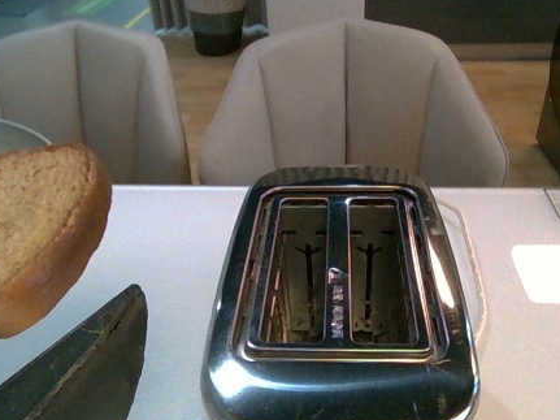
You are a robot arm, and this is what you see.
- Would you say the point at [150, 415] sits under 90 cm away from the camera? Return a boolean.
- true
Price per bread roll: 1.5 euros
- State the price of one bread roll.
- One bread roll costs 1.5 euros.
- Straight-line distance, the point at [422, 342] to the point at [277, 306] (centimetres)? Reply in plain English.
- Going straight from the point at [422, 342] to the point at [277, 306] covers 9 cm.
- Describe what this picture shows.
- A shiny two-slot appliance sits on a white table with padded chairs behind it, while a piece of bread and a dark gripper finger appear at the left.
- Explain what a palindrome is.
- A palindrome is a word or phrase that reads the same forwards and backwards.
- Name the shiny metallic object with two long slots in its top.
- A toaster
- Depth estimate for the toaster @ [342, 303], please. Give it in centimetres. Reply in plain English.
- The depth at the toaster @ [342, 303] is 31 cm.
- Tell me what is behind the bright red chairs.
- The chairs are beige-grey, not red.
